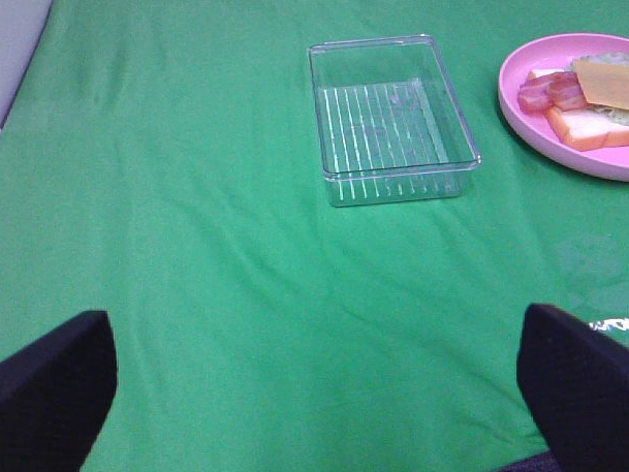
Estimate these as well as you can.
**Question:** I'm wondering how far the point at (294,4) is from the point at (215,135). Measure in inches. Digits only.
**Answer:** 10.3

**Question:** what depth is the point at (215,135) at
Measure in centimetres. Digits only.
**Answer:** 52.3

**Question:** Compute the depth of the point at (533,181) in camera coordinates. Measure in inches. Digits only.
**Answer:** 18.6

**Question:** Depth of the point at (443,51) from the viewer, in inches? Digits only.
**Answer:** 23.5

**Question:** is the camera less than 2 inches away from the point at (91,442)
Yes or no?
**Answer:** no

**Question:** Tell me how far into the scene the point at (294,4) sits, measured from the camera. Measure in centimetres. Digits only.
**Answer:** 66.8

